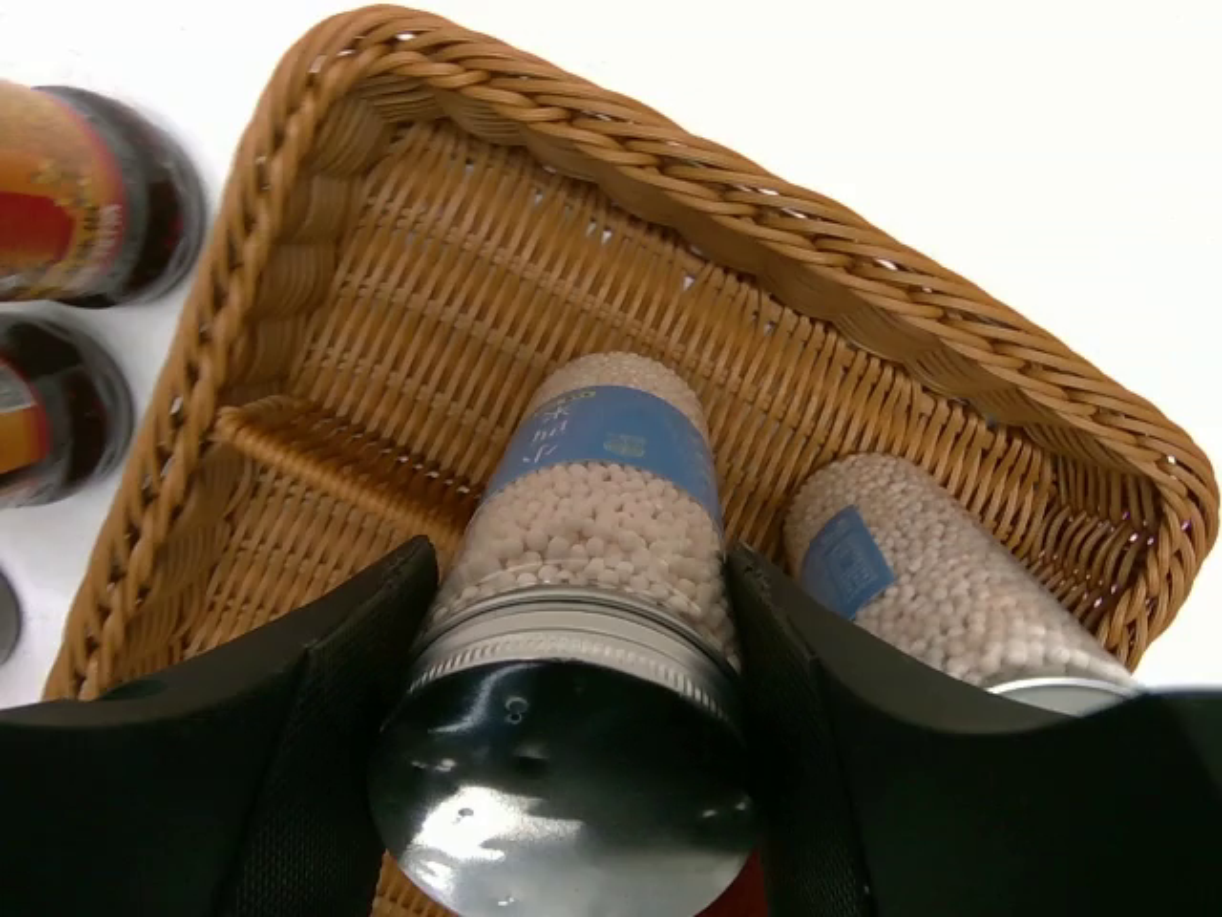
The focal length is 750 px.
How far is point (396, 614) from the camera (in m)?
0.113
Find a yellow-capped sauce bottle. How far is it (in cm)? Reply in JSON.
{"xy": [100, 191], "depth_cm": 20.3}
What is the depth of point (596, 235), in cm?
24.5
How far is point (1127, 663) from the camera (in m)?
0.225
